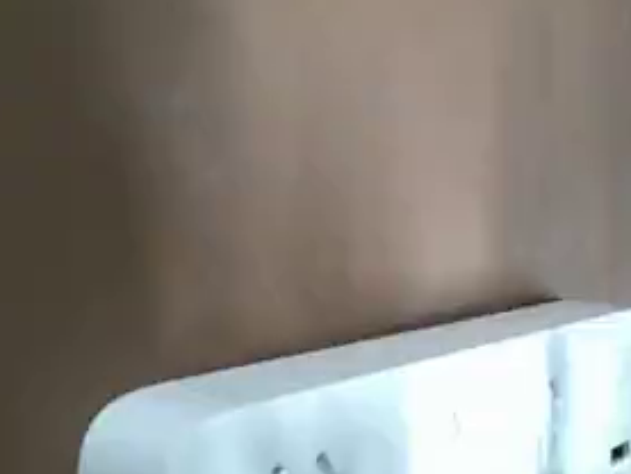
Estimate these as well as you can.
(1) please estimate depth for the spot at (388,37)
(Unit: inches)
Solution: 8.5 inches.
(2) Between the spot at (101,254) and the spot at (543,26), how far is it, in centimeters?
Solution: 16.5 centimeters.
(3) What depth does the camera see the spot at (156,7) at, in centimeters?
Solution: 16.9 centimeters.
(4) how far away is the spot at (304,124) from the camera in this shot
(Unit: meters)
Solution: 0.196 meters.
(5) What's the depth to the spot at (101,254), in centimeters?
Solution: 16.0 centimeters.
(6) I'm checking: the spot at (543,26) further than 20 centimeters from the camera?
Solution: Yes.
